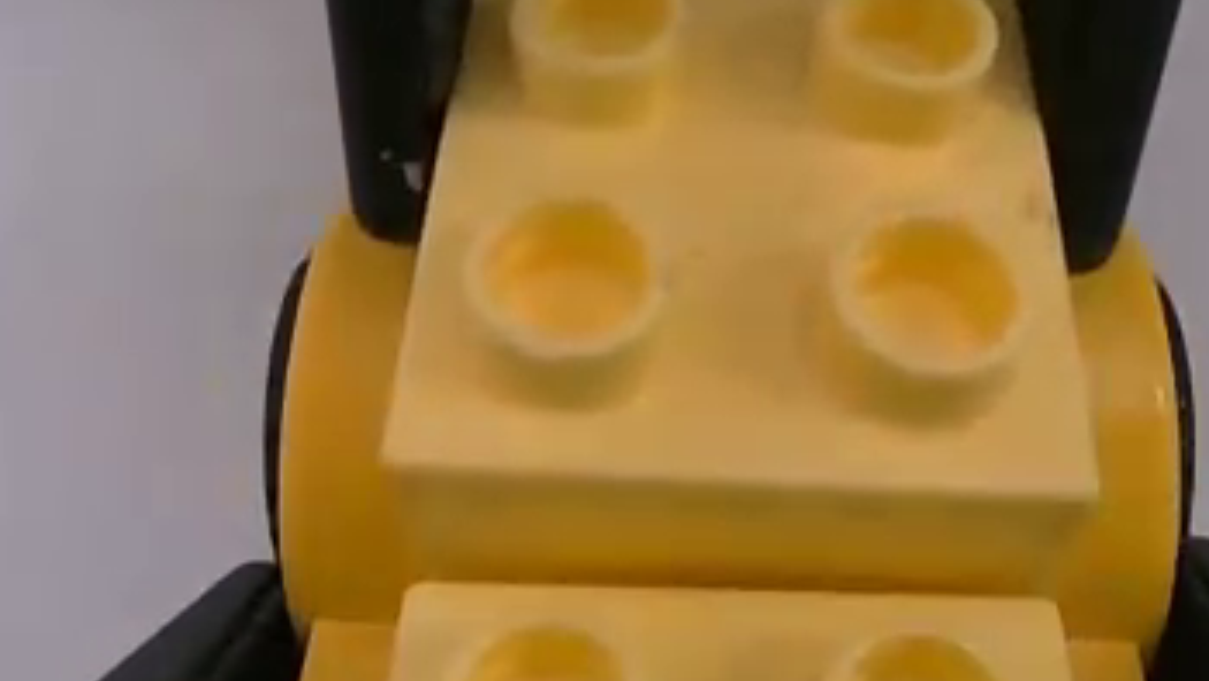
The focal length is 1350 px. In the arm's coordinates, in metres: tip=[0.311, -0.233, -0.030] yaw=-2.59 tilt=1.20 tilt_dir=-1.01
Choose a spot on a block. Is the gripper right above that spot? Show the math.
Block: at (744, 337)
Going straight down, the gripper lands at: (706, 633)
Gap right in the image ≈ 0.004 m
Gap up in the image ≈ 0.001 m
Image right, in the arm's axes = (cos(yaw), sin(yaw)) = (cos(-2.59), sin(-2.59)) = (-0.852, -0.524)
Image up, in the arm's axes = (-sin(yaw), cos(yaw)) = (0.524, -0.852)
Move = gap right * image right + gap up * image up = 0.004 * (-0.852, -0.524) + 0.001 * (0.524, -0.852) = (-0.003, -0.003) m
New position = tip + move = (0.311, -0.233) + (-0.003, -0.003) = (0.308, -0.236) m
Length of the move = sqrt((-0.003)^2 + (-0.003)^2) = 0.004 m
Lined up (within 0.02 m)? 0.004 < 0.02, so yes
